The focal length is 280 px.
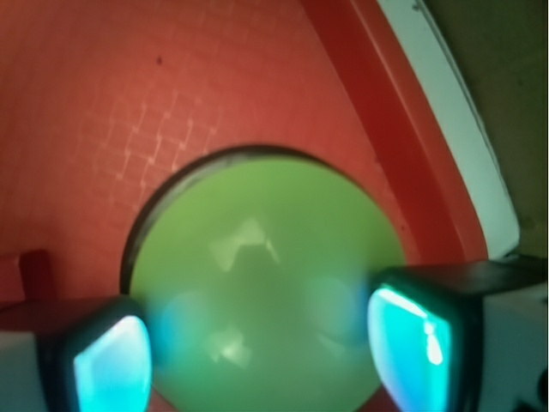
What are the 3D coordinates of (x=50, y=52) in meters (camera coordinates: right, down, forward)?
(-0.067, -0.050, 0.082)

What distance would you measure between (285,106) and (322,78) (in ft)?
0.06

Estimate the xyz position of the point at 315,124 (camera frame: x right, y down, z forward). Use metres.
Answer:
(0.020, -0.031, 0.102)

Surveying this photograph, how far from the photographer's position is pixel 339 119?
0.341 ft

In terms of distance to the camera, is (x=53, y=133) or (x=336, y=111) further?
(x=336, y=111)

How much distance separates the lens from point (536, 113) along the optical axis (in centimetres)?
8.8

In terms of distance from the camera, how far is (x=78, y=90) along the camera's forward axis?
0.09 m

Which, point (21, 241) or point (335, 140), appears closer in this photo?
point (21, 241)

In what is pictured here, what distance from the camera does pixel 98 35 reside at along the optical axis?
0.09 metres

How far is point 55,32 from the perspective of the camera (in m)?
0.08

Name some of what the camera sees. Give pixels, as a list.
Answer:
- green button [266,257]

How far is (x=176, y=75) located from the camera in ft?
0.30

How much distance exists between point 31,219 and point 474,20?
0.542ft

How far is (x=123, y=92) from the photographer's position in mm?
88

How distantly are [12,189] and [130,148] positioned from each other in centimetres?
3.8

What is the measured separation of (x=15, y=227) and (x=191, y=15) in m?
0.09

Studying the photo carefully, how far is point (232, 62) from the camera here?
0.10 meters
